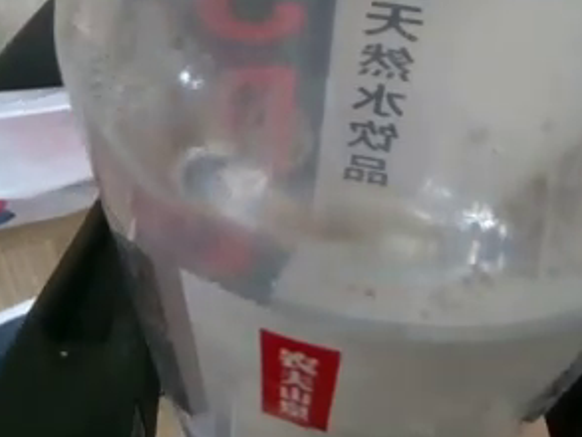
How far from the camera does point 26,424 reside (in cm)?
7.2

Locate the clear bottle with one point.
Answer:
[437, 177]

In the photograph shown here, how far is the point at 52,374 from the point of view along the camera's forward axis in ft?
0.26

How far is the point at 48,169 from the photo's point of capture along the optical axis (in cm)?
21.6

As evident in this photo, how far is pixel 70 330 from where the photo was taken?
0.09 m
